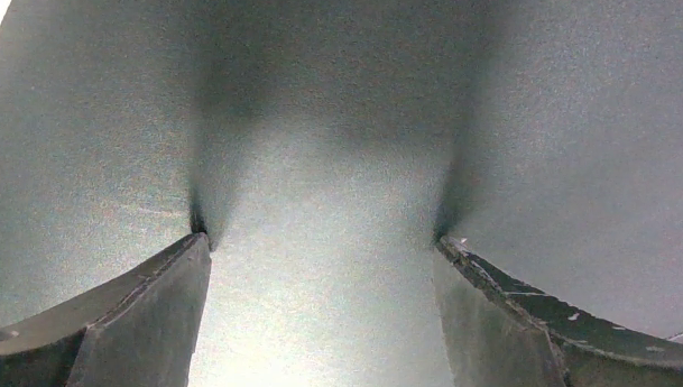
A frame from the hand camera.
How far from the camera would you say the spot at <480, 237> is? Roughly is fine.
Roughly 0.15 m
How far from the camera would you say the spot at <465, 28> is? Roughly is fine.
Roughly 0.10 m
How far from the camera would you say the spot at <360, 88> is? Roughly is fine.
Roughly 0.11 m
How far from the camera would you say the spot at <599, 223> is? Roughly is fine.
Roughly 0.15 m
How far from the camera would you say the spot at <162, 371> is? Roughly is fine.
Roughly 0.11 m
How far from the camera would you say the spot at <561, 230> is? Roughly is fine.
Roughly 0.15 m
